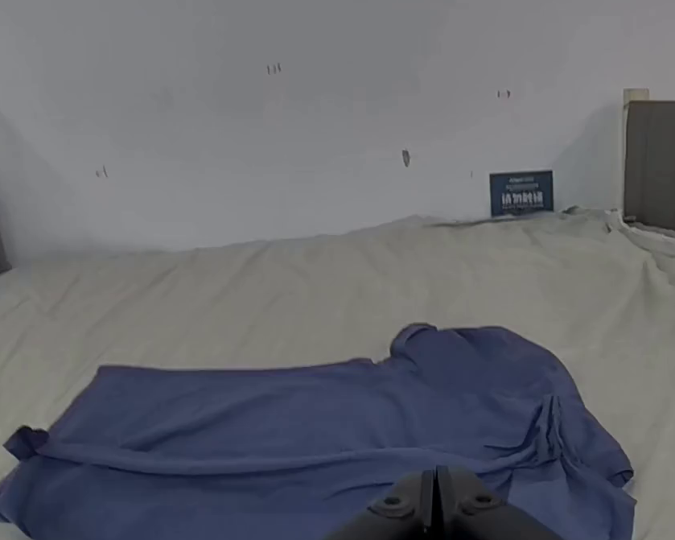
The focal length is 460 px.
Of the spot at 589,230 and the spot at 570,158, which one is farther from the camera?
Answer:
The spot at 570,158
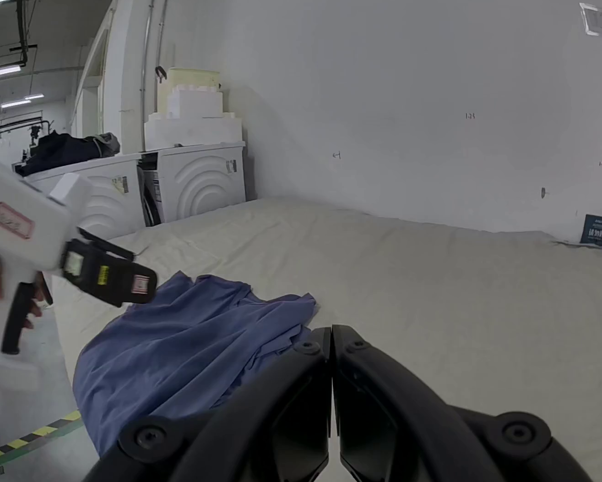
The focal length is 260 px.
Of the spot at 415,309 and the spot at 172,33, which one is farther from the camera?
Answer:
The spot at 172,33
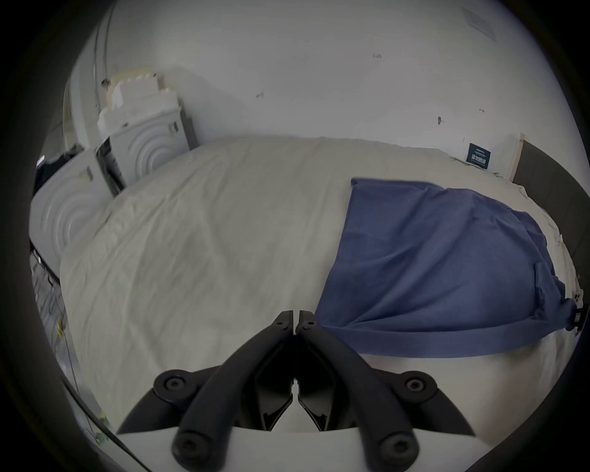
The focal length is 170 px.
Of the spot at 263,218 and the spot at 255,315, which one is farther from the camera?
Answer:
The spot at 263,218
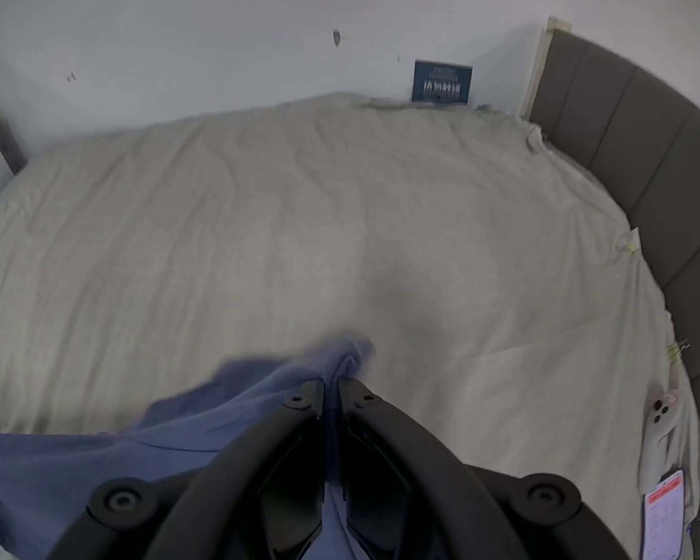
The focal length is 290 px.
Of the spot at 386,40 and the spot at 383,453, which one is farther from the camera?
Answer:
The spot at 386,40
